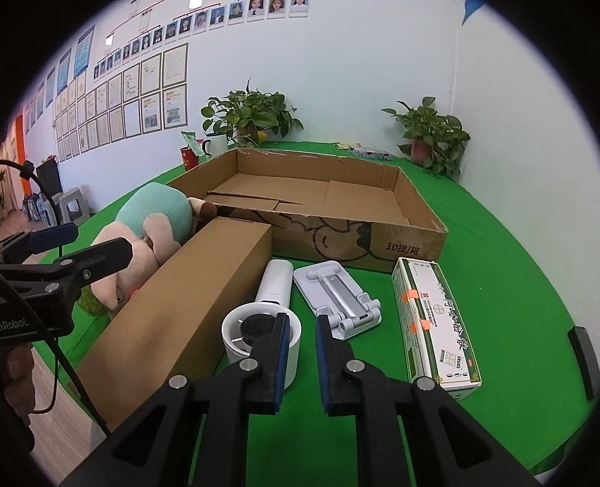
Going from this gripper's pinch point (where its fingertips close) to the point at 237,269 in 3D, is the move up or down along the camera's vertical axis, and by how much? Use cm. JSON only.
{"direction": "up", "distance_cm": 2.5}

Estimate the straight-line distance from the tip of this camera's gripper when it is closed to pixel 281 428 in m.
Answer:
0.098

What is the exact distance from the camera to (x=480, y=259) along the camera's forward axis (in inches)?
13.78

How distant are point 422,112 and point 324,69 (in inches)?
22.63

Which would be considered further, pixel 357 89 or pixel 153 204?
pixel 357 89

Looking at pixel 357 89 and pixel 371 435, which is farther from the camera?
pixel 357 89

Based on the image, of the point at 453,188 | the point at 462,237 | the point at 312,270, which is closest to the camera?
the point at 312,270

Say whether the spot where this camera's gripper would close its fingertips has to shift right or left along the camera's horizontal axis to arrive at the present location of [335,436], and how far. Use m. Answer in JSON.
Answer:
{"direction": "right", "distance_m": 0.025}

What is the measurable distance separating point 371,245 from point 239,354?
0.206 metres

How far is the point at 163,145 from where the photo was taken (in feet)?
4.422

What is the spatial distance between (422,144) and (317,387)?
117.4 centimetres

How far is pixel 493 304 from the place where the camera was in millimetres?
255

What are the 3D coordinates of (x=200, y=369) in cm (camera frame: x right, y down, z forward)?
(-8.0, 8.8, 15.3)

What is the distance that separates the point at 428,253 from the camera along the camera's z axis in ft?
0.894

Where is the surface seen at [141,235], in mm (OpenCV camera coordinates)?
(-173, -24, 204)

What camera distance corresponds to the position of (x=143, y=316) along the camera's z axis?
149 mm

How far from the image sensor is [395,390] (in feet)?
0.214

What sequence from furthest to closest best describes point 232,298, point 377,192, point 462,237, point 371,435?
point 377,192
point 462,237
point 232,298
point 371,435

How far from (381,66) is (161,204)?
131.4 centimetres

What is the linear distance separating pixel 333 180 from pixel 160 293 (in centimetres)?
51.0

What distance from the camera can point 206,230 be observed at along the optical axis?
0.851 feet

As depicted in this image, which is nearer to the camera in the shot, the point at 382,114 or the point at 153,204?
the point at 153,204

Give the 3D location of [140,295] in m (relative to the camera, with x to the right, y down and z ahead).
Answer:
(-0.143, 0.034, 0.167)

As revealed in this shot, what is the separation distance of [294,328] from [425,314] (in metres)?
0.131

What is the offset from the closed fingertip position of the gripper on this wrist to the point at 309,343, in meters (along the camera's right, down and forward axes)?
(0.006, 0.046, 0.081)

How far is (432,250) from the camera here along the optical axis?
10.57 inches

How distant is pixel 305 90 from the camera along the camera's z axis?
41.01 inches
